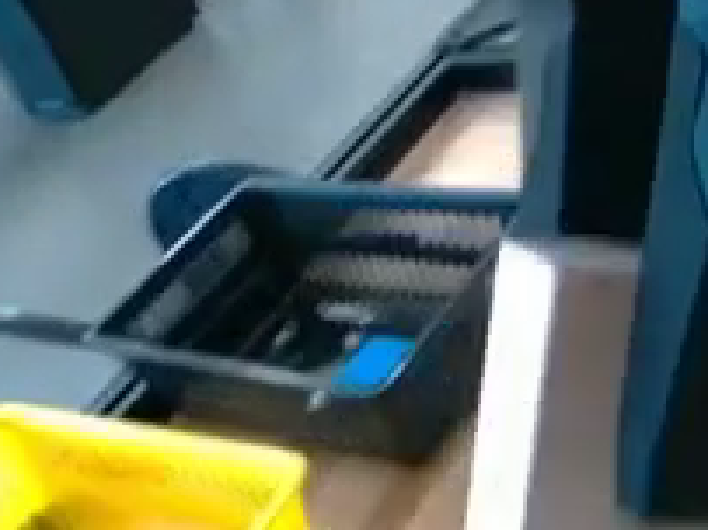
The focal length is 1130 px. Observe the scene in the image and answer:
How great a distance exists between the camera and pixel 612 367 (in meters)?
0.113

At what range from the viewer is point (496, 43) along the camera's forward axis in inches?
25.68

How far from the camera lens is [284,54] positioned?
333.9cm

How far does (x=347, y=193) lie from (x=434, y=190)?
0.042 meters

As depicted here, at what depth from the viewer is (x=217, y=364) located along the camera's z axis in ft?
1.355

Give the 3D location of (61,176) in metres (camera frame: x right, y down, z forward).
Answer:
(-0.783, -0.230, 3.184)

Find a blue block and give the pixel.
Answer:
[367, 364]

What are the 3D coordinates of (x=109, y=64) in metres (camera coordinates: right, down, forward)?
(-0.709, -0.579, 3.500)

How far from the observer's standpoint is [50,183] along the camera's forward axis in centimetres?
316.8

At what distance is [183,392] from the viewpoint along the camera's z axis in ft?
1.485

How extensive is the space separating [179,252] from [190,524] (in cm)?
13.8

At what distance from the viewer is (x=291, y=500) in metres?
0.335

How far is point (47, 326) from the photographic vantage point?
2.502m

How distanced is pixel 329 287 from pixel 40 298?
2.221 metres
